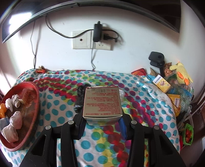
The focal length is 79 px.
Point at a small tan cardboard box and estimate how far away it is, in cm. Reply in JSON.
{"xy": [101, 101], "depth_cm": 9.4}
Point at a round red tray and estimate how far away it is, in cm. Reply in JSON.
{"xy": [37, 97], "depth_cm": 19.6}
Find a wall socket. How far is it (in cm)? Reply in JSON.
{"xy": [89, 39], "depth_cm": 28.4}
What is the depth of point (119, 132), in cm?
18.7
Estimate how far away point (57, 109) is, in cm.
22.1
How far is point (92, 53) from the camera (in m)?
0.34
